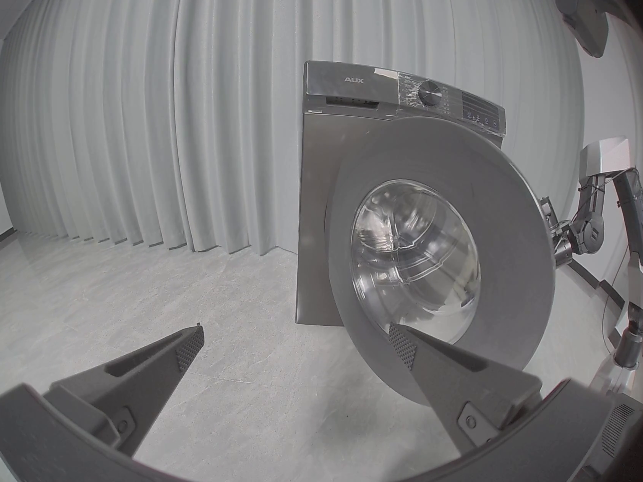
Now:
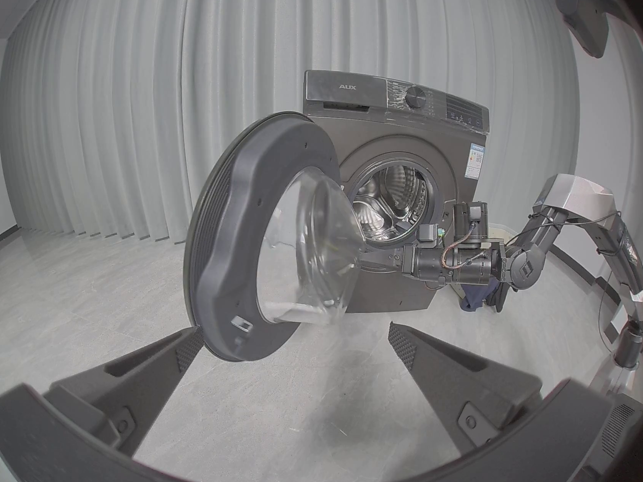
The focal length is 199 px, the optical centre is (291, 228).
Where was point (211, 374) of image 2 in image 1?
[205, 394]
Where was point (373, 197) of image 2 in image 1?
[378, 202]
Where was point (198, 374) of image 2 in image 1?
[191, 393]
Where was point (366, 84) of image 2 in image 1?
[374, 77]
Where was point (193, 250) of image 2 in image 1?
moved
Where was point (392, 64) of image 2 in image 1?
[397, 61]
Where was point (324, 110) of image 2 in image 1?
[327, 106]
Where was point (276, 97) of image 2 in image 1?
[273, 96]
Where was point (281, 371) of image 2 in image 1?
[280, 391]
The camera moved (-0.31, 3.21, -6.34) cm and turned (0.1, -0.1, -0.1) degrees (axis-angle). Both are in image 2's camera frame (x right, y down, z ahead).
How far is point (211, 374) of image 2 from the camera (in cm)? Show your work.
Match in image 1: (205, 394)
Lens distortion: too large to triangulate
Depth ≈ 52.3 cm
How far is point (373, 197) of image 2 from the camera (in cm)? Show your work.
Match in image 1: (378, 202)
Lens distortion: small
Without the rotation = (378, 202) rotated by (-0.1, 0.1, 0.1) degrees = (378, 202)
Parallax in x = 378 − 373 = 5 px, too small to triangulate
Depth ≈ 79.1 cm
